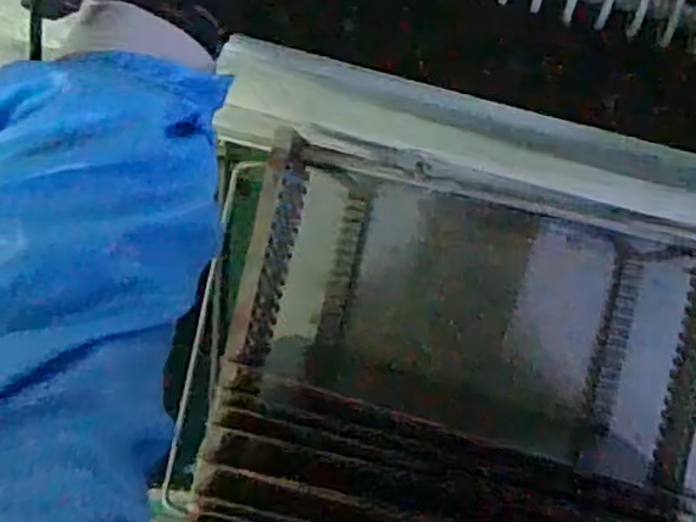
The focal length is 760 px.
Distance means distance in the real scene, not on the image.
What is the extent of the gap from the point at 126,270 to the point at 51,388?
0.189ft

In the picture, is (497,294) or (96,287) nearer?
(96,287)

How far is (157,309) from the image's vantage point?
0.337m

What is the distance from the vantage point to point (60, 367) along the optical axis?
0.299 meters

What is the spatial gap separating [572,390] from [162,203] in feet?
2.291

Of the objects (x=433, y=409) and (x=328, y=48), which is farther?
(x=433, y=409)

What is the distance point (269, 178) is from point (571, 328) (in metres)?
0.426

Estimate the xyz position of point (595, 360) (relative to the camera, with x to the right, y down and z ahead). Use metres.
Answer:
(0.304, 0.123, 0.908)

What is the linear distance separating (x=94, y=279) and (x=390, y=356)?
2.146ft

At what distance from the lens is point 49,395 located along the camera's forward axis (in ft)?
0.966

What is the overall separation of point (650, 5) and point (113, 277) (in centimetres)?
33.1

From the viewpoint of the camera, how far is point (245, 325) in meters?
0.735

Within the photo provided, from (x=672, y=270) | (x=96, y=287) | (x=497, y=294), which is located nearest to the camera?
(x=96, y=287)

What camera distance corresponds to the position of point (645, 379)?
87.9 cm

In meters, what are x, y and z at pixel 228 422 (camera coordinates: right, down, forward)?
(-0.103, 0.142, 0.691)

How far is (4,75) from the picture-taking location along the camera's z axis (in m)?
0.339

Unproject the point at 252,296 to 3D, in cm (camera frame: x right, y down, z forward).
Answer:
(-8.7, 3.4, 73.3)

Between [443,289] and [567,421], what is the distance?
225 millimetres

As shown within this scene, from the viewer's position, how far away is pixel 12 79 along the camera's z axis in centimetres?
33.9

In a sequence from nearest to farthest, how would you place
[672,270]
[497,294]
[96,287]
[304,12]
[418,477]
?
[96,287] → [304,12] → [418,477] → [672,270] → [497,294]

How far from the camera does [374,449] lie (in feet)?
2.316

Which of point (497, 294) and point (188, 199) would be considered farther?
point (497, 294)

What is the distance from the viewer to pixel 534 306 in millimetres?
927
